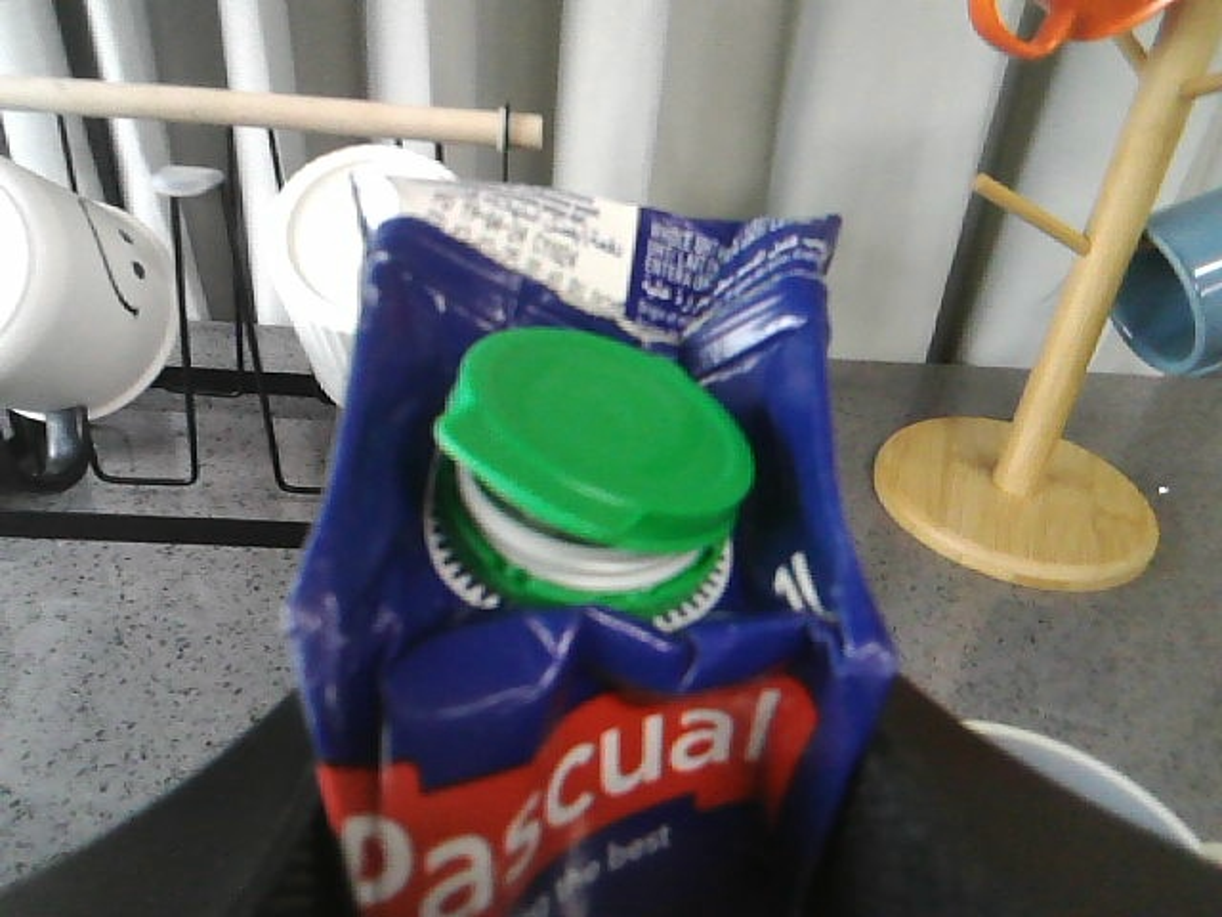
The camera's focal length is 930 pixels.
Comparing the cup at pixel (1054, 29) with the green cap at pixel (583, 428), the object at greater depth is the cup.
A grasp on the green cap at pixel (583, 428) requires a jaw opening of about 2.6cm.
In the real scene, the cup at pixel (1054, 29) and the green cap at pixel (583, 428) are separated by 33.8cm, point to point.
